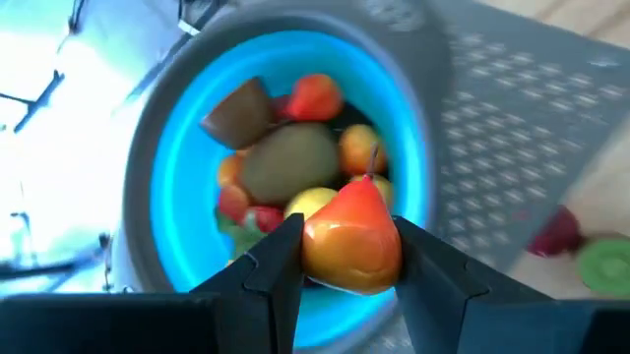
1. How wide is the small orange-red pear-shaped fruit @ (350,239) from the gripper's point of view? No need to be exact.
3 cm
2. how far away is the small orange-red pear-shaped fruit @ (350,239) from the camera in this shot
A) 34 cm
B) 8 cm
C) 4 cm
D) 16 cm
B
